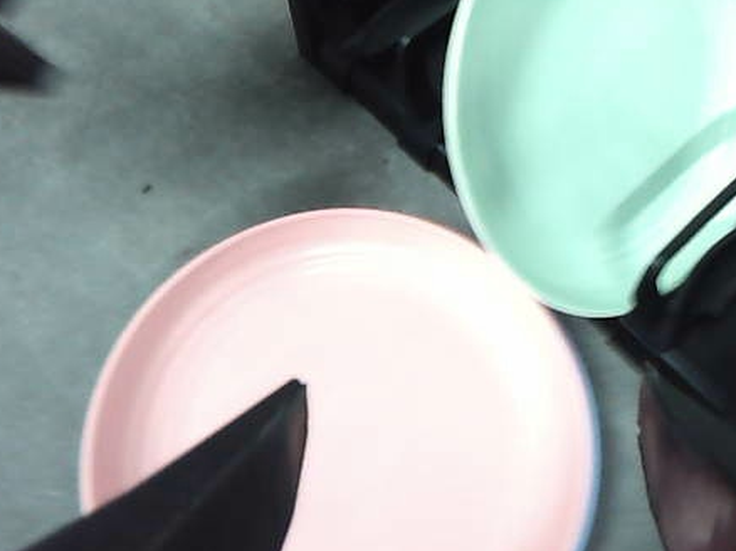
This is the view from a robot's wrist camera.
Operator: Is the green plate at column 619, row 74 within 3 cm of the gripper's line of approach? Answer yes or no.
Robot: no
Operator: Quick one: lateral offset from the jaws to the pink plate at column 341, row 407? Tell me briefly.
Robot: About 6 cm to the left, I think.
Operator: As the gripper's camera sees it, which way, up or down, to aim at the pink plate at column 341, row 407? Tell me briefly.
Robot: The gripper should go down.
Operator: Along the tool's pointing axis, how far past the tip is the green plate at column 619, row 74? Tell me briefly.
Robot: 25 cm ahead.
Operator: How far ahead along the tool axis is the pink plate at column 341, row 407 from the TCP? Tell me briefly.
Robot: About 18 cm along the axis.
